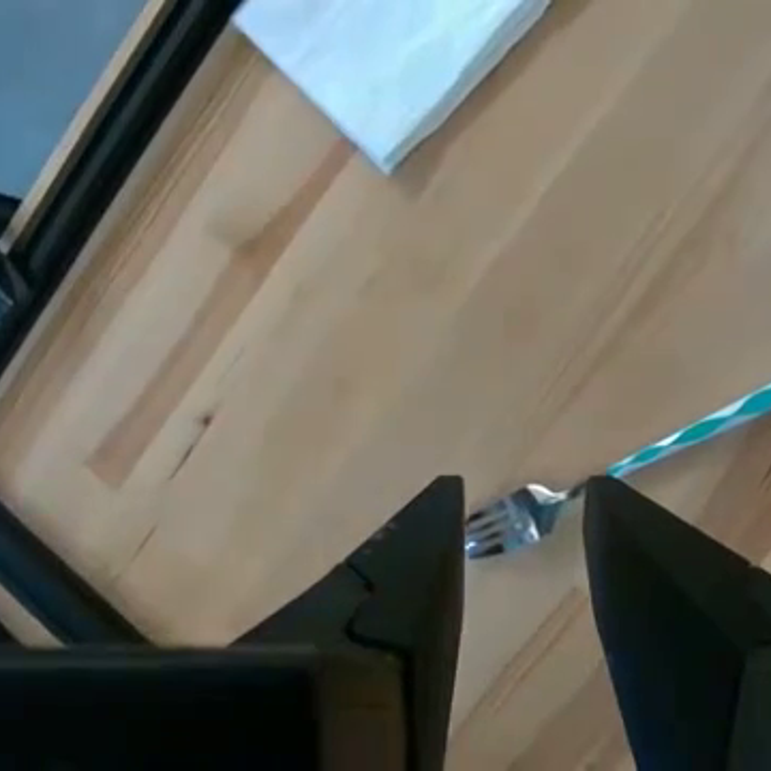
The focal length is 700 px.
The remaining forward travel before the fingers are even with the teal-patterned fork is 0.187 m.
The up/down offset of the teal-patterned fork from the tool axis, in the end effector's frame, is 0.114 m down.
